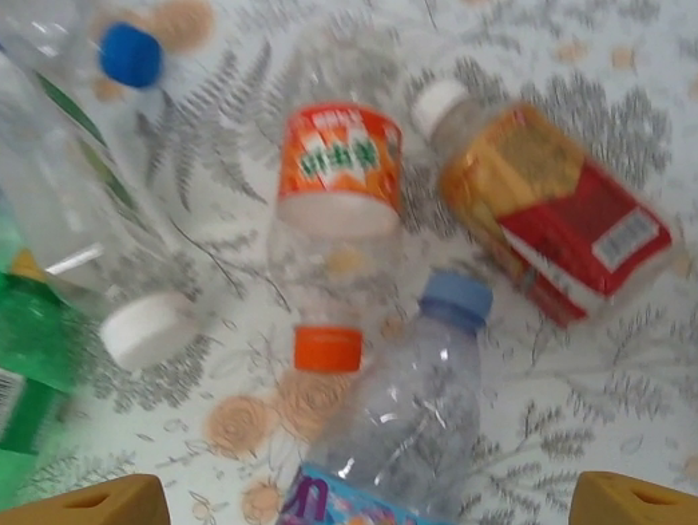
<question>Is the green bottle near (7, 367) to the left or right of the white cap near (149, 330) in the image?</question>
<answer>Left.</answer>
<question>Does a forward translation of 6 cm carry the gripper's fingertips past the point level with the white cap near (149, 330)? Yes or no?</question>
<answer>No.</answer>
